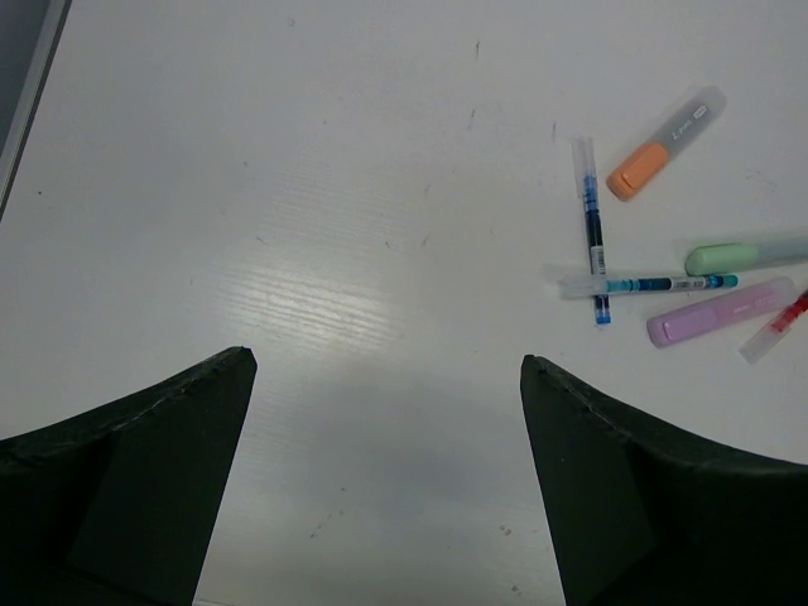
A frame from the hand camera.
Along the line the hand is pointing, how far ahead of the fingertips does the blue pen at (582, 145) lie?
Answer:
25.5 cm
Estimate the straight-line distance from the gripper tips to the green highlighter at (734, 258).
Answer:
33.7 cm
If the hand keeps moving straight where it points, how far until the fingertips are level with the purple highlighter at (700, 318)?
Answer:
14.4 cm
